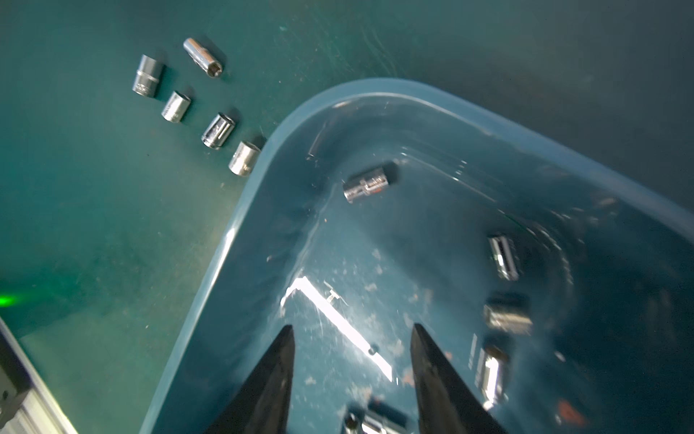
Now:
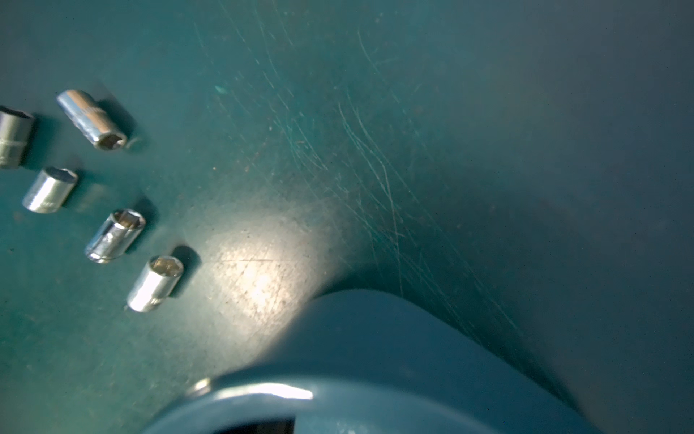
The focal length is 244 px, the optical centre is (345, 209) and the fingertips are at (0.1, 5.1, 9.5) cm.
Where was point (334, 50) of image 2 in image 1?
out of view
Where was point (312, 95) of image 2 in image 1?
[343, 23]
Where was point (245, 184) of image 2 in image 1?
[300, 90]
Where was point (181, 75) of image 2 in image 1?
[257, 23]
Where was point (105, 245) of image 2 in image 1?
[214, 133]
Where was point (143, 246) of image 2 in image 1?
[233, 140]
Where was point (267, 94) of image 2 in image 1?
[313, 27]
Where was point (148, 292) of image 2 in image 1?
[242, 160]
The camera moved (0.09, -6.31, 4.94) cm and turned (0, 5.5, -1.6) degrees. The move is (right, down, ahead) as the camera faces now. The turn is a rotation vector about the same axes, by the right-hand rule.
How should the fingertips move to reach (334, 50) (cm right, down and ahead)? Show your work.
Match in image 1: out of view, so can't triangulate
Estimated depth ≈ 9.7 cm
Right of the camera ≈ -0.4 cm
Down from the camera ≈ -5.9 cm
Offset = (right, down, depth) − fingertips = (-0.4, -5.9, 9.7) − (0.1, 5.1, 9.5) = (-0.5, -11.0, 0.2) cm
Would closing now pinch that exact spot? no
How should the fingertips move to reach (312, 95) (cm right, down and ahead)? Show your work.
Match in image 1: (343, 23)
Lens distortion: small, but non-square pixels can throw off triangulation
Estimated depth ≈ 9.9 cm
Right of the camera ≈ -1.3 cm
Down from the camera ≈ -4.3 cm
Offset = (right, down, depth) − fingertips = (-1.3, -4.3, 9.9) − (0.1, 5.1, 9.5) = (-1.4, -9.4, 0.4) cm
Would closing now pinch that exact spot? no
